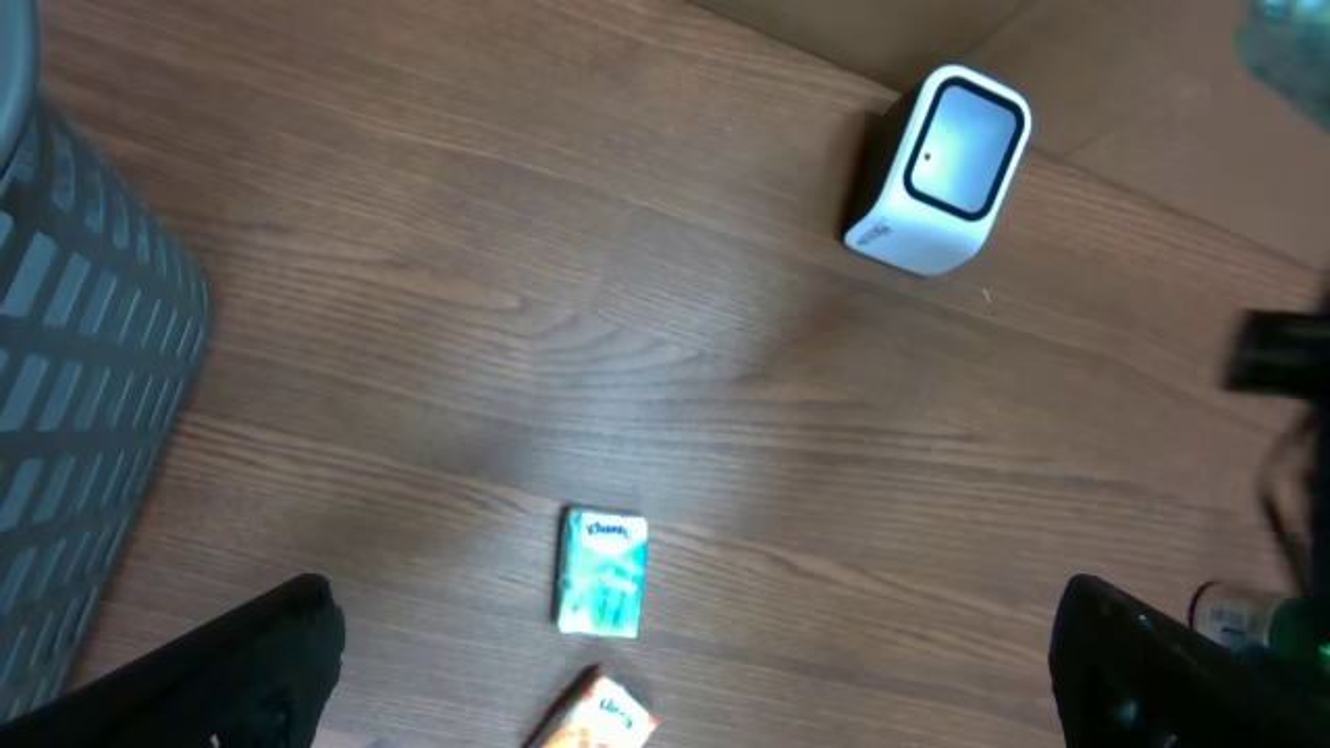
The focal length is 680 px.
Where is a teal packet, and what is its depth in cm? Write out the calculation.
Pixel: (603, 559)
Endpoints: (597, 635), (607, 515)
Span in pixels = sqrt((607 - 597)^2 + (635 - 515)^2) = 120 px
Physical span: about 7.4 cm
Distance = focal length * physical span / span in pixels = 680 * 7.4 / 120 = 41.9 cm
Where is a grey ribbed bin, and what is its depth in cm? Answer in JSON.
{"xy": [104, 291], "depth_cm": 24.6}
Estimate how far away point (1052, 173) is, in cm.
57.7
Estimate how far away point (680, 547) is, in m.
0.461
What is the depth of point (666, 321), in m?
0.474
